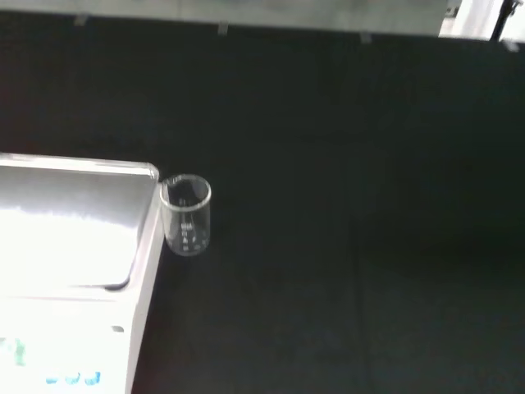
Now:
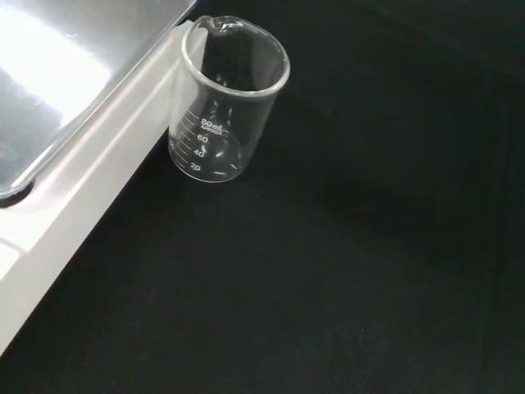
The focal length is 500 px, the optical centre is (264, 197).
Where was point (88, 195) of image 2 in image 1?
[147, 277]
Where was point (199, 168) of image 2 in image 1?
[187, 248]
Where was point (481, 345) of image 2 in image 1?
[353, 274]
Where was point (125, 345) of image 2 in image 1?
[188, 336]
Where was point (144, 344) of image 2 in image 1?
[196, 333]
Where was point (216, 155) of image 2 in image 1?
[193, 239]
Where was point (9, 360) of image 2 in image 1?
[141, 360]
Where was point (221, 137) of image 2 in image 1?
[191, 229]
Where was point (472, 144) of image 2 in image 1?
[322, 179]
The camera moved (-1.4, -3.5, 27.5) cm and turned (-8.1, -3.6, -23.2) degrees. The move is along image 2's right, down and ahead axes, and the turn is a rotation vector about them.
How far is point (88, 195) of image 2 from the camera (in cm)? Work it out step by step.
Match in image 1: (147, 277)
Lens distortion: small
Corrected for the turn = (147, 277) rotated by (8.1, 3.6, 23.2) degrees = (172, 162)
Parallax in x = 172 - 88 = 84 px
Pixels from centre = 172 - 264 = -92 px
Depth = (focal length × move right - pixels from centre × move ahead) / parallax = (500 × (-1.4) - (-92) × 27.5) / 84 = (-700 - (-2530)) / 84 = 1830 / 84 = 21.8 cm
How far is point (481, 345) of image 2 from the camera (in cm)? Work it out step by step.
Match in image 1: (353, 274)
Lens distortion: small
Corrected for the turn = (353, 274) rotated by (8.1, 3.6, 23.2) degrees = (360, 240)
Parallax in x = 360 - 481 = -121 px
Pixels from centre = 360 - 264 = 96 px
Depth = (focal length × move right - pixels from centre × move ahead) / parallax = (500 × (-1.4) - 96 × 27.5) / (-121) = (-700 - 2640) / (-121) = -3340 / (-121) = 27.6 cm
